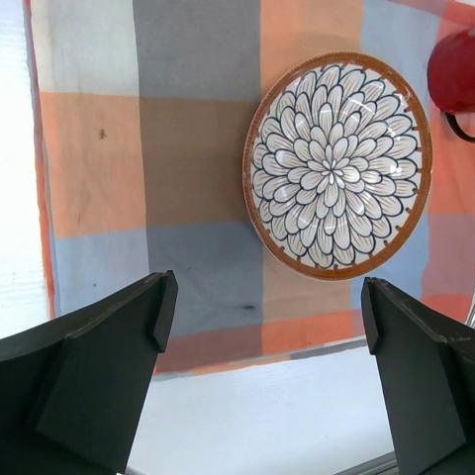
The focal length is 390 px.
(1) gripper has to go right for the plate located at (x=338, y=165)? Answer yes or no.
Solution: Yes
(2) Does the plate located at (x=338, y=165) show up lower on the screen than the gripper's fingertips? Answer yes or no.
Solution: No
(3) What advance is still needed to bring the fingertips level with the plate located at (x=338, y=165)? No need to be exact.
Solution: About 22 centimeters
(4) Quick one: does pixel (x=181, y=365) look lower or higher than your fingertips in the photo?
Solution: Lower
